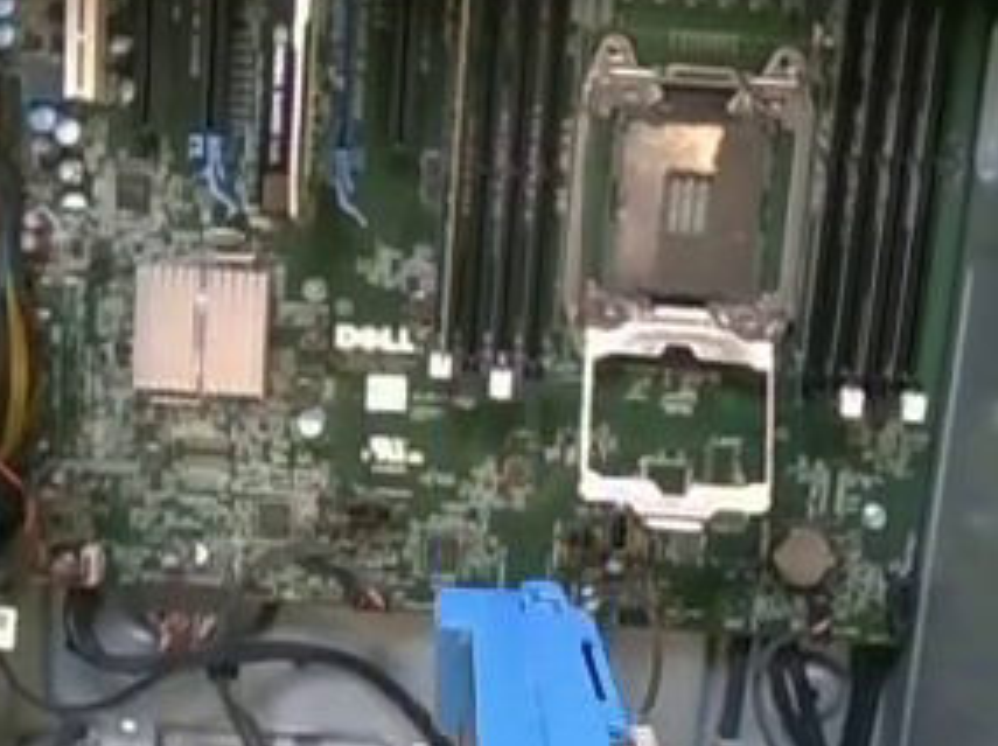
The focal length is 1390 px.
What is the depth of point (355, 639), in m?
0.510
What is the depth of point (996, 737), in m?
0.411
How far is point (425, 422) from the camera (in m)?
0.483
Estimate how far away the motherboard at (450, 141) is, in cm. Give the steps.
Real size ≈ 32.1 cm
Edge pixels: (8, 114), (965, 174)
Size in pixels = sqrt((965 - 8)^2 + (174 - 114)^2) = 959 px
Distance from the camera = focal length * real size / size in pixels = 1390 * 32.1 / 959 = 46.5 cm
